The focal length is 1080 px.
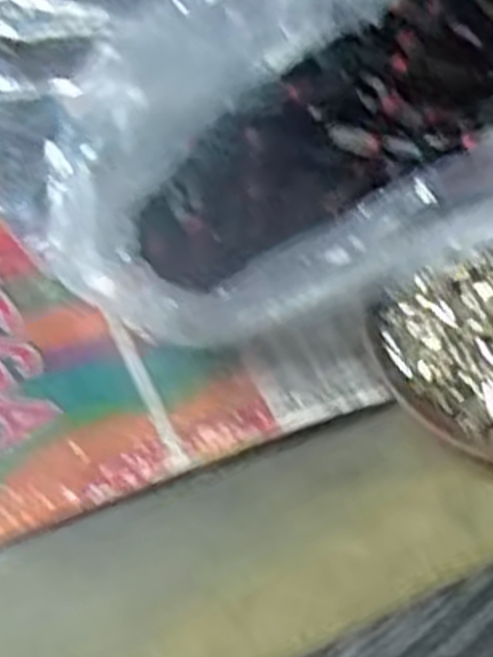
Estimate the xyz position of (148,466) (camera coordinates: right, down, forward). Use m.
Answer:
(-0.027, 0.039, 0.305)

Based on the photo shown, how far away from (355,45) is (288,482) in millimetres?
168

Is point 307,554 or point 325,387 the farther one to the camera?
point 325,387

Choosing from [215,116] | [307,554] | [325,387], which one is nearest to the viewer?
[307,554]

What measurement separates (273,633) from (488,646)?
0.06 m

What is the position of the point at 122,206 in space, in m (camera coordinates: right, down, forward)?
(-0.035, -0.035, 0.320)

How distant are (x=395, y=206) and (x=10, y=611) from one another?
15.9 cm

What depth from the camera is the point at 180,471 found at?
30.4 cm

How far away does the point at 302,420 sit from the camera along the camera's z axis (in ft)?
1.02

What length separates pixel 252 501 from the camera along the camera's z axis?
0.973 ft

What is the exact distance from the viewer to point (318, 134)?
373mm

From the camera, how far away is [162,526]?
0.29 m

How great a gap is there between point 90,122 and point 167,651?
0.15 meters

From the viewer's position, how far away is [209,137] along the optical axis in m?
0.36

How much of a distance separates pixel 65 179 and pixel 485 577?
0.526 ft

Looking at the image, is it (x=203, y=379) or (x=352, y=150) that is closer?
(x=203, y=379)

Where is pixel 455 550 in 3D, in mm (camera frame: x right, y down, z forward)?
(55, 59, 281)

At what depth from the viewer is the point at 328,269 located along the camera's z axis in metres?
0.32

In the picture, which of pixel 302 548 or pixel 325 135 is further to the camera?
pixel 325 135

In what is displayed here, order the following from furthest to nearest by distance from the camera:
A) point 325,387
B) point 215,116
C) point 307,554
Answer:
point 215,116, point 325,387, point 307,554

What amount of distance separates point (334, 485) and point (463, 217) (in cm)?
9.4

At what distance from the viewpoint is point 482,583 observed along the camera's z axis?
265 mm

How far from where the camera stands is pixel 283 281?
0.32 meters
